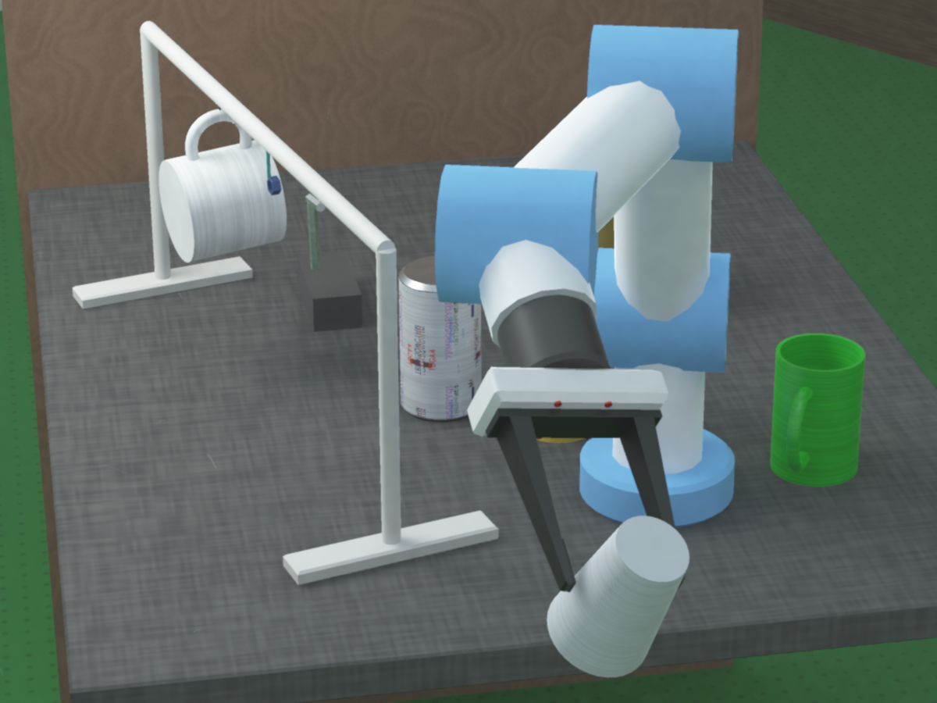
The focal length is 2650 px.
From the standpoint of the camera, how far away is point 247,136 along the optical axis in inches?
84.95

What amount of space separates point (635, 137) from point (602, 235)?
53.8cm

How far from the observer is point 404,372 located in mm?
2150

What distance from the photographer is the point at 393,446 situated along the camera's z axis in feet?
6.284

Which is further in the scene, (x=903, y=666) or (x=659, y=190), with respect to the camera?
(x=903, y=666)

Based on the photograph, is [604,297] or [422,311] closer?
[604,297]

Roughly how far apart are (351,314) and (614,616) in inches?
32.03

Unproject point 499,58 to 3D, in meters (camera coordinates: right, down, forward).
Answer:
(0.031, -0.291, 2.634)

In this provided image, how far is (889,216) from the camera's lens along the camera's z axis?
13.698ft

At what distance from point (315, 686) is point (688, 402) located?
0.363 m

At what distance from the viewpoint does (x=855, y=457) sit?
2061 millimetres

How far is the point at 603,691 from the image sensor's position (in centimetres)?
295.5

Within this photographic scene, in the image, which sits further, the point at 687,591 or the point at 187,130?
the point at 187,130

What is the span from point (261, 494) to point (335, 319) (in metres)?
0.300

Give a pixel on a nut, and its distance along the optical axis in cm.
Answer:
(274, 185), 205.7 cm

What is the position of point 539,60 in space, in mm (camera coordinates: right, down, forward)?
(71, -290, 2643)

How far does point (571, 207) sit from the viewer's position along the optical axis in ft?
5.478

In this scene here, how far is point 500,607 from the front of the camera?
1894mm

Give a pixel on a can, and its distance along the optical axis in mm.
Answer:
(436,347), 2120 mm
